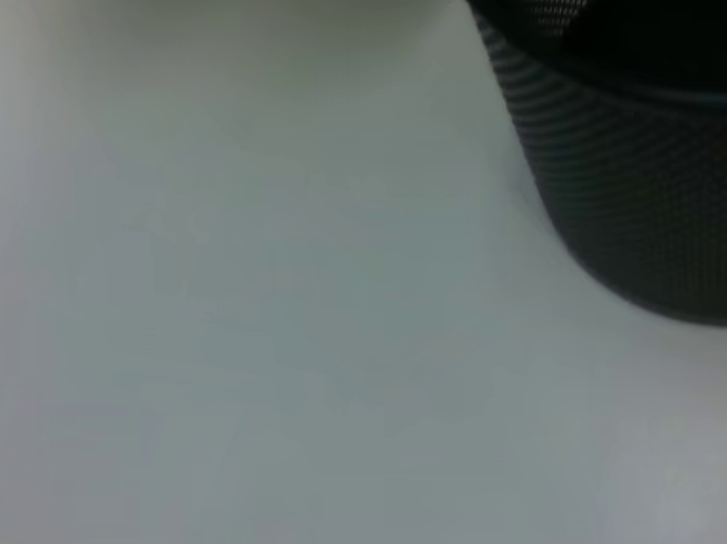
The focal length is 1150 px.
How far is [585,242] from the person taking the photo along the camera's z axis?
21.1 centimetres

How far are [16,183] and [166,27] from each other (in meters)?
0.051

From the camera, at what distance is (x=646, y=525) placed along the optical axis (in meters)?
0.213

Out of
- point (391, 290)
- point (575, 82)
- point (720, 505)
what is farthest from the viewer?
point (391, 290)

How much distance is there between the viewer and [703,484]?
0.212 m

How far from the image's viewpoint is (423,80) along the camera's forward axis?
0.253 meters

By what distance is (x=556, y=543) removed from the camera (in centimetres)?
21.6

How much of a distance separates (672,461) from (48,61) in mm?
173

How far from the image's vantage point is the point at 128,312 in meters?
0.256

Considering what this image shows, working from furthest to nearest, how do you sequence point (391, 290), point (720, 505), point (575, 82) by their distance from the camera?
point (391, 290) → point (720, 505) → point (575, 82)

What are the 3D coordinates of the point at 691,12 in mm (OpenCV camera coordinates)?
(67, -53, 235)

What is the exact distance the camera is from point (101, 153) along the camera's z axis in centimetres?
27.0

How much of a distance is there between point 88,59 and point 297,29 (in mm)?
53

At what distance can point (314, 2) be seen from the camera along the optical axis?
0.875 ft

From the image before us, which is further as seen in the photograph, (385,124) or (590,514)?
(385,124)

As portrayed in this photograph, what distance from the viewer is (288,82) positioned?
10.33 inches

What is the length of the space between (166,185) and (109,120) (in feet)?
0.077

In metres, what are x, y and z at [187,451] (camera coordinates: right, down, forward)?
(-0.037, 0.038, 0.242)

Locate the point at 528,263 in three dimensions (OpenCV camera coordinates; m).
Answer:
(0.034, -0.002, 0.234)

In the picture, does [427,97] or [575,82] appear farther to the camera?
[427,97]

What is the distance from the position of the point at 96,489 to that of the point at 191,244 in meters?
0.056

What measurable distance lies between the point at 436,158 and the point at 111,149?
0.255ft

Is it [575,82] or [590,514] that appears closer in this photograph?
[575,82]
